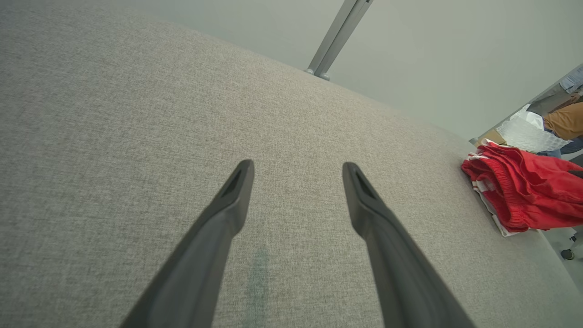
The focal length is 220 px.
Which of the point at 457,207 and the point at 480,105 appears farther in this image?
the point at 480,105

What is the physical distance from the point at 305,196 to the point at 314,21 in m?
0.547

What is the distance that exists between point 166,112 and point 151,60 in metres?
0.075

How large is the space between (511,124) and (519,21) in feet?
2.380

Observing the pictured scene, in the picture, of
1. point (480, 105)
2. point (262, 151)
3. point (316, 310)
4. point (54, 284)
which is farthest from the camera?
point (480, 105)

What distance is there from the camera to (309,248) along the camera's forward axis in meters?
0.172

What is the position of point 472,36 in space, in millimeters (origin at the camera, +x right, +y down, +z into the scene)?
(564, -382, 672)

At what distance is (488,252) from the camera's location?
282mm

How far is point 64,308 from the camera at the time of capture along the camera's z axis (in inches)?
3.85

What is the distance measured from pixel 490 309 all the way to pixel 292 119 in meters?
0.298

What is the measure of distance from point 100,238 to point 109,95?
0.376 feet

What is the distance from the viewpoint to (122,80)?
0.186 meters

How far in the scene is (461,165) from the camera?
1.307 ft

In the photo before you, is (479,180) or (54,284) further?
(479,180)

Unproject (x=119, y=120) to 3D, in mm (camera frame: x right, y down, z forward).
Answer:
(-128, -28, 163)

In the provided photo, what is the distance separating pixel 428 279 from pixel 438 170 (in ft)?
1.145

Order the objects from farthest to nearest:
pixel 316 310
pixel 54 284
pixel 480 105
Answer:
pixel 480 105 → pixel 316 310 → pixel 54 284

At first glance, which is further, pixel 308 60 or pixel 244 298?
pixel 308 60

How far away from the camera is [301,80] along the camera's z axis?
339mm

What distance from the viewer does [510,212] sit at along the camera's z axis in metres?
0.320

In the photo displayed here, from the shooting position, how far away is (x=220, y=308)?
12.7 centimetres

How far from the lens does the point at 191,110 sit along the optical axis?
19.9 centimetres

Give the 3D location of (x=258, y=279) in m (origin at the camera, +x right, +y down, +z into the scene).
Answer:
(-0.021, 0.079, 0.145)
